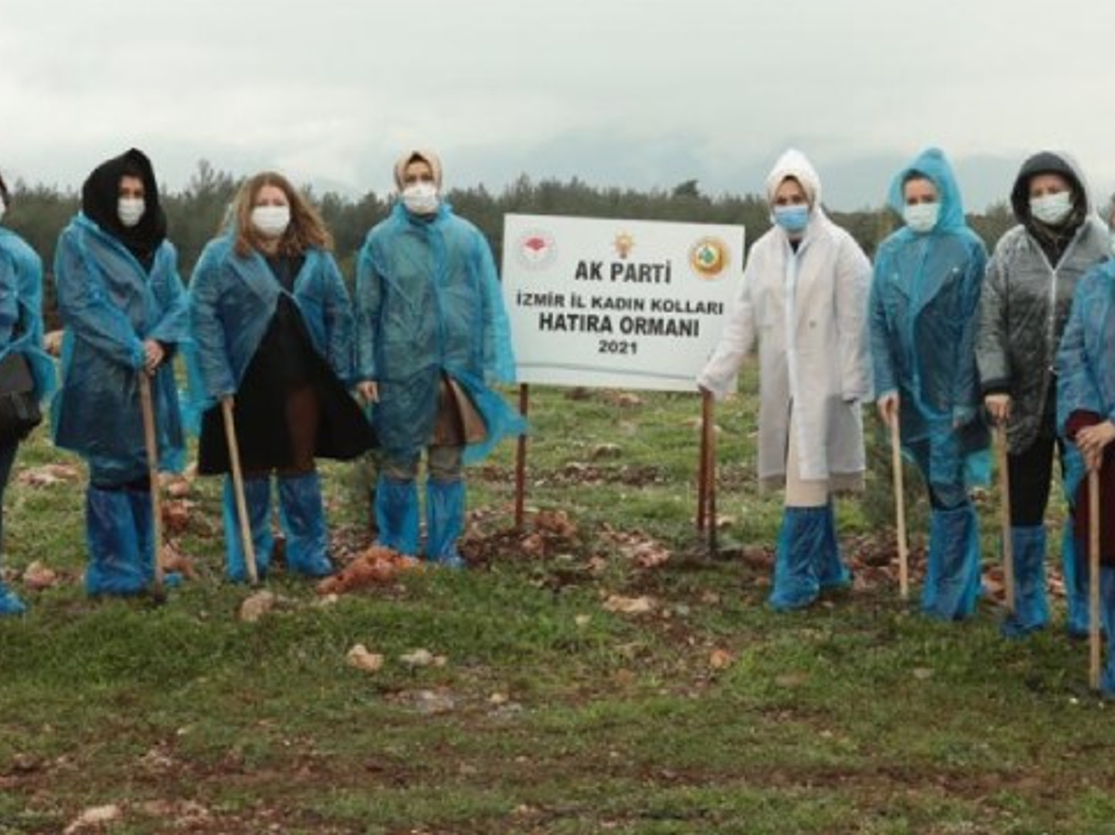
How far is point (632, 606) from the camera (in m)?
8.320
